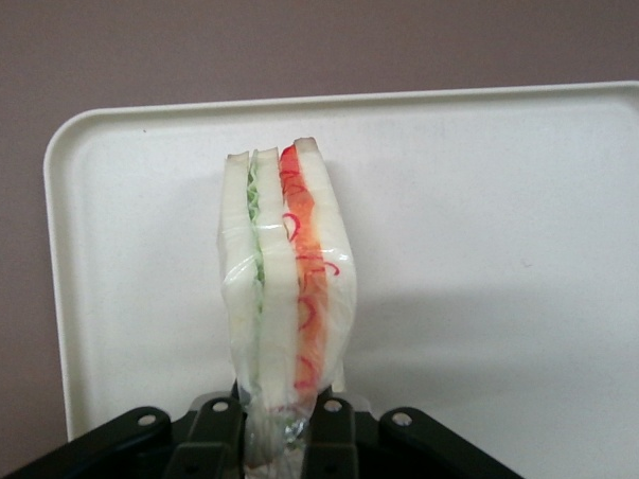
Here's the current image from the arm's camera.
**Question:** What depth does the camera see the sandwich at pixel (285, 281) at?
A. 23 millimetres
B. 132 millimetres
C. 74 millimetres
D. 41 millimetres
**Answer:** B

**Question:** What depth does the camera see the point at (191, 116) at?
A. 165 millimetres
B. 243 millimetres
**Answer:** B

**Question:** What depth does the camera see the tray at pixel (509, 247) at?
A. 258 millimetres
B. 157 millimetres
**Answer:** A

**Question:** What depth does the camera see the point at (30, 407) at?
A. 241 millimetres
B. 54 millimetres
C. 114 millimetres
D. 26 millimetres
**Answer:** A

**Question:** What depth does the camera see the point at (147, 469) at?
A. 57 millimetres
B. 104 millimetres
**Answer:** B

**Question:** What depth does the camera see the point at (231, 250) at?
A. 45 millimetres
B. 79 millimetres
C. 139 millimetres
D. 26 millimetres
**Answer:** C

